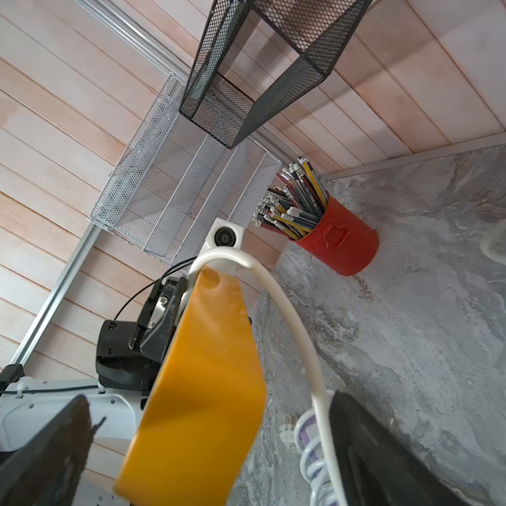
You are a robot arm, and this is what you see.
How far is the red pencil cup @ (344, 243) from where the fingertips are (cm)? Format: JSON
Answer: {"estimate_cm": 40.9}
